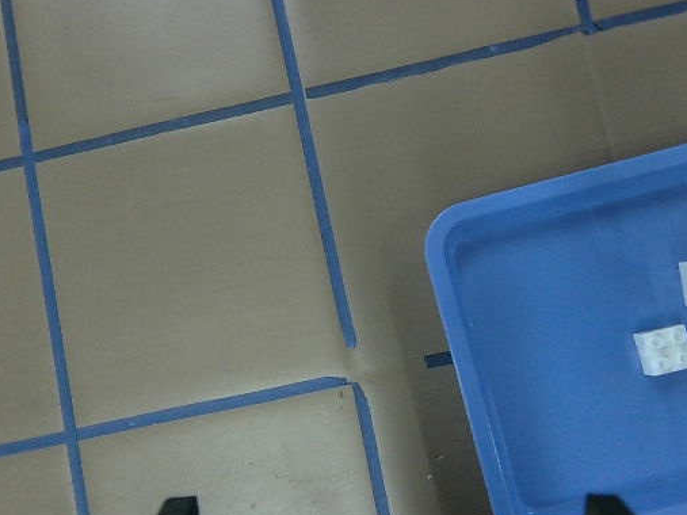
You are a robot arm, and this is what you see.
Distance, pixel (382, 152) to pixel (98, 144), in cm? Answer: 24.7 cm.
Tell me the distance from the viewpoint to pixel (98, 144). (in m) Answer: 0.551 m.
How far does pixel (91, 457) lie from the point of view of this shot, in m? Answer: 0.518 m.
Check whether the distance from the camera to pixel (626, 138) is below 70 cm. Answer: Yes.
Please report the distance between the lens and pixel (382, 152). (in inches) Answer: 20.8 in.
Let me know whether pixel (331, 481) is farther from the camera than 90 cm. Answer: No.
